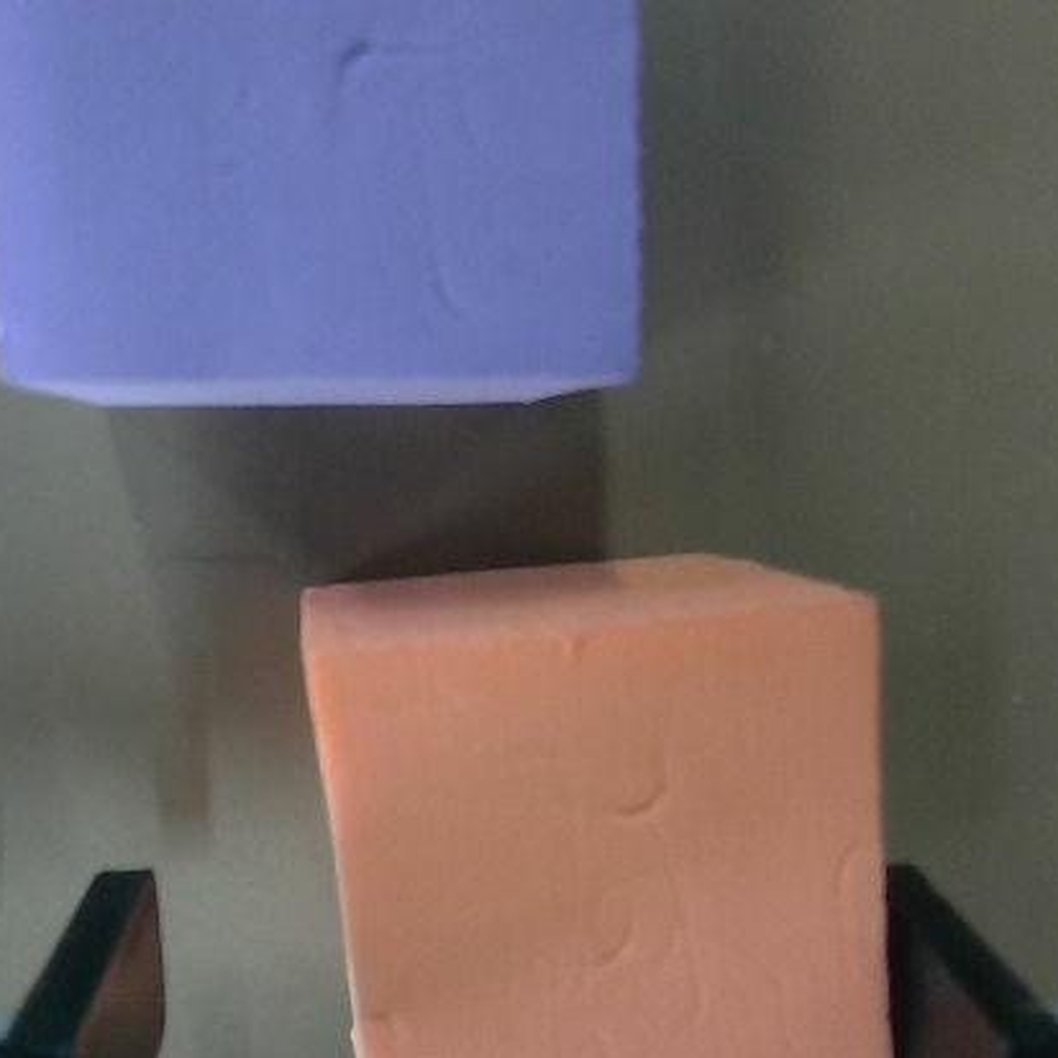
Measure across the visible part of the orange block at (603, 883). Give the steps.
Real size ~ 5.6 cm
Endpoints: (343, 910), (878, 856)
Size in the image = sqrt((878 - 343)**2 + (910 - 856)**2) = 538 px
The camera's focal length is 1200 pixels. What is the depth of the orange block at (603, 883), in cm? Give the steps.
Depth = focal length * real size / size in the image = 1200 * 5.6 / 538 = 12.5 cm
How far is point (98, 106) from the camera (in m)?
0.11
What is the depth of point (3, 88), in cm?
11.2
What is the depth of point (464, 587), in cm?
16.5
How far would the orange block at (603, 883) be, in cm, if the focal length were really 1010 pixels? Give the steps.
Depth = focal length * real size / size in the image = 1010 * 5.6 / 538 = 10.5 cm
